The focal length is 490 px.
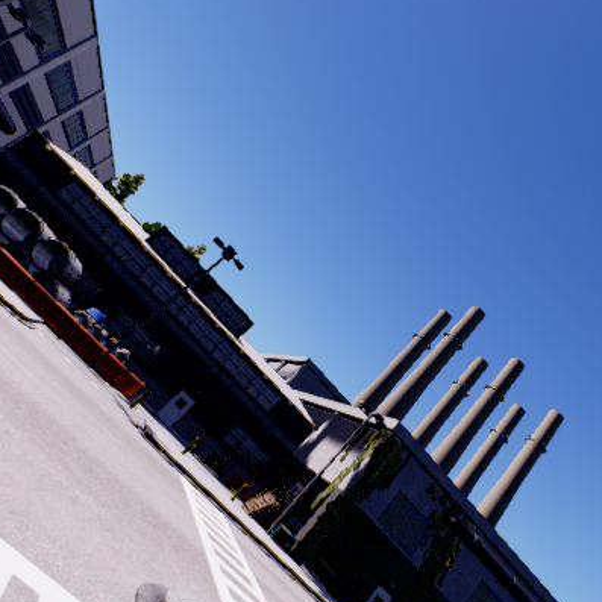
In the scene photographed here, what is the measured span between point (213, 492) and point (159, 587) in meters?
17.1

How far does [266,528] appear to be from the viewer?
3184 cm

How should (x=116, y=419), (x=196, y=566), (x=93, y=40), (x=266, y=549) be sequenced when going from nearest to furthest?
(x=196, y=566), (x=116, y=419), (x=266, y=549), (x=93, y=40)

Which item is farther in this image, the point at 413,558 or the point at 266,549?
the point at 413,558

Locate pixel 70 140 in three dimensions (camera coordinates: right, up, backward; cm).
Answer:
(-2129, 1511, -4934)

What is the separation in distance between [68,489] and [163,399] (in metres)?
30.3

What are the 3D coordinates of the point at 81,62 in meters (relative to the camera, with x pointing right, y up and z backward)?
(-15.95, 17.62, -38.74)

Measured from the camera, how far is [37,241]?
29.5 metres

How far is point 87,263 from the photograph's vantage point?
121ft

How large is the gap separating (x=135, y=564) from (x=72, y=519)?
1.53 meters

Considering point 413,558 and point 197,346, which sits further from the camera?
point 197,346

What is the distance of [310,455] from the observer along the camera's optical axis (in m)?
40.2

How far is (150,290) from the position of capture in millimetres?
38041

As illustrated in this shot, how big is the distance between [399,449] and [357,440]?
4442mm

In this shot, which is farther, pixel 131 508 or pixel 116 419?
pixel 116 419

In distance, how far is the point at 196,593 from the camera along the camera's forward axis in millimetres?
10808

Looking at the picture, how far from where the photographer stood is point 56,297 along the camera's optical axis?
29561 millimetres

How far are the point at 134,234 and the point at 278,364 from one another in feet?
136

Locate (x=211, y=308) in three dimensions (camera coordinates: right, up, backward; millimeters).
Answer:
(-7222, -696, -42225)

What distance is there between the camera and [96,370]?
28198mm

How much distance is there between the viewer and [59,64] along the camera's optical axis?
1445 inches

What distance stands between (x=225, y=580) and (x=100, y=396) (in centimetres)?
1274

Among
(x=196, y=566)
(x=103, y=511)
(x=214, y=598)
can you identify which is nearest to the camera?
(x=103, y=511)
